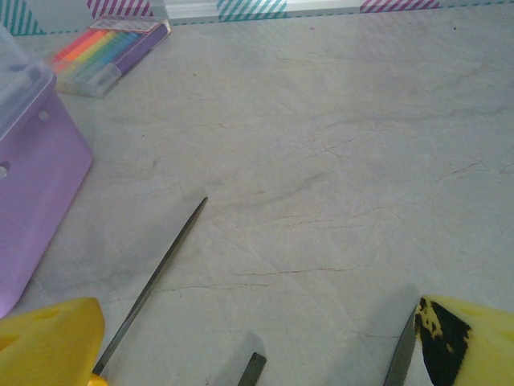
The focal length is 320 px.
Current distance from fingertips to the slim screwdriver located at x=157, y=277?
Approx. 3.9 inches
